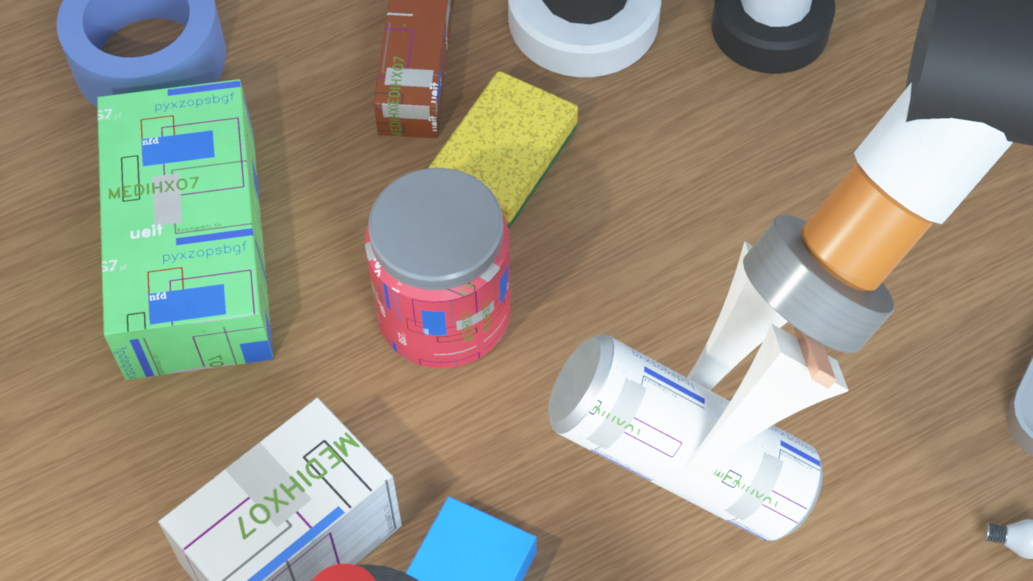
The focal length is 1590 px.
Camera-to-bulb at (1012,537) range? I need it in cm.
95.8 cm
How far from the camera would you say the can at (669,430) is? I need it in cm.
75.0 cm
The can at (669,430) from the bulb at (1012,537), distance? I need it in cm.
31.9 cm
